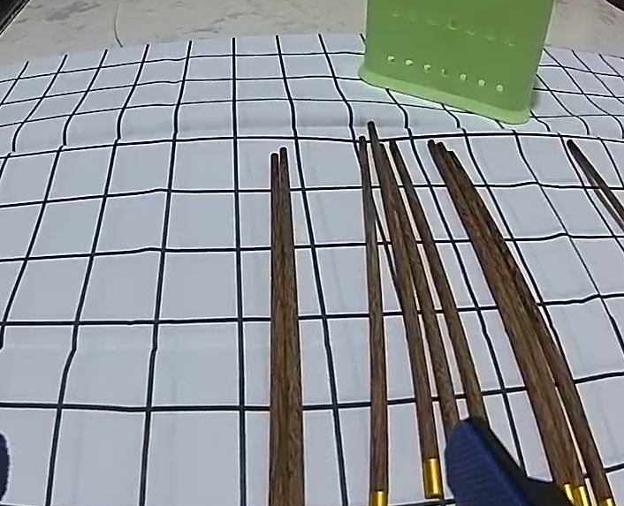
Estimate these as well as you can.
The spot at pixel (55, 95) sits 16 inches from the camera.
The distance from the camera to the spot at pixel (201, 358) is 9 inches.
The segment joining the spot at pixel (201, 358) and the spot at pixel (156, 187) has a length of 5 inches.
